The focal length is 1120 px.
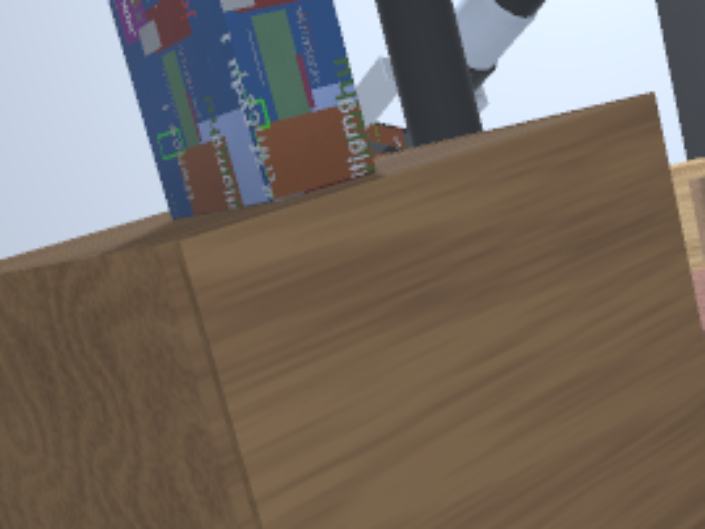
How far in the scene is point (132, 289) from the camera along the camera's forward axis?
1.025 feet

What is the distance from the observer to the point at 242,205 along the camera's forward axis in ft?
1.294

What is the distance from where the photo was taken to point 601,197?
41.1cm

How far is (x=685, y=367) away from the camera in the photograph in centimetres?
43.8

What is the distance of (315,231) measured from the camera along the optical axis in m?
0.326

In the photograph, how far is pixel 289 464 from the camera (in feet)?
1.027

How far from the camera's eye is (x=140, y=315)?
12.33 inches
